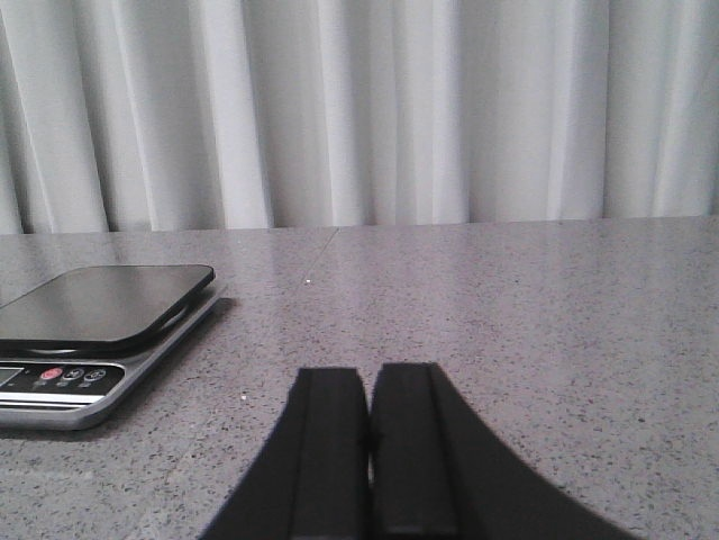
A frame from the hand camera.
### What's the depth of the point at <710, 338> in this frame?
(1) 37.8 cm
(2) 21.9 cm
(1) 37.8 cm

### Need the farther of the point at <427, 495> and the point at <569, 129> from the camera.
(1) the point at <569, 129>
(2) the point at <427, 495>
(1) the point at <569, 129>

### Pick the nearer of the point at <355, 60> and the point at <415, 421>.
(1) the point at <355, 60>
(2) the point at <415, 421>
(2) the point at <415, 421>

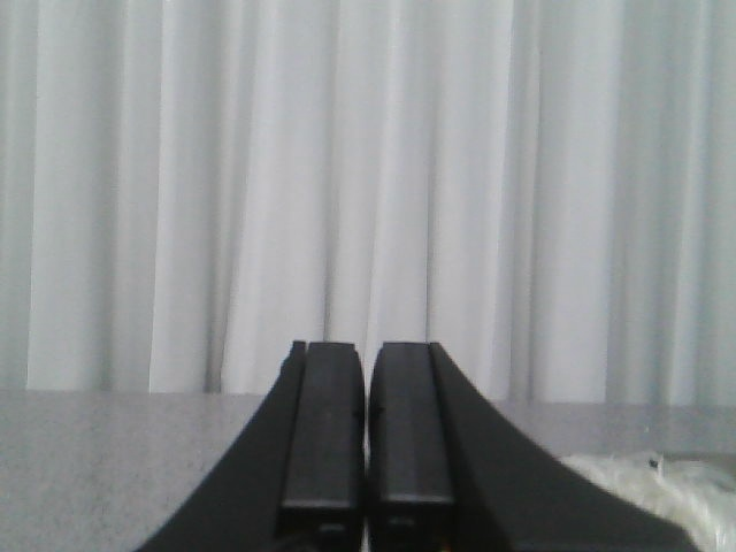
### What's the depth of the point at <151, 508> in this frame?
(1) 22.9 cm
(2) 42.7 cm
(2) 42.7 cm

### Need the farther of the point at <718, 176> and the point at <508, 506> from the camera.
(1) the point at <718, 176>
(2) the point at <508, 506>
(1) the point at <718, 176>

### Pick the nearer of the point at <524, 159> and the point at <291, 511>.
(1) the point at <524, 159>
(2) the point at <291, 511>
(2) the point at <291, 511>

